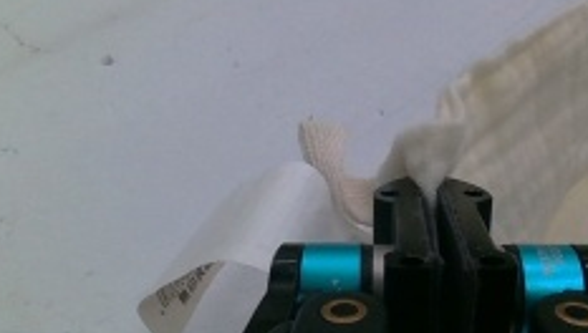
Operator: How do the spot at x=34, y=1 and the spot at x=122, y=321 compare, which is closer to the camera?
Robot: the spot at x=122, y=321
Operator: How far is the spot at x=268, y=3 from where the picture was taken?
Robot: 29 centimetres
Operator: The spot at x=71, y=301 is how far from the spot at x=129, y=34?
Robot: 14 centimetres
Operator: Is the spot at x=294, y=31 nearer than 40 centimetres to the camera or not? (yes/no)
Robot: yes
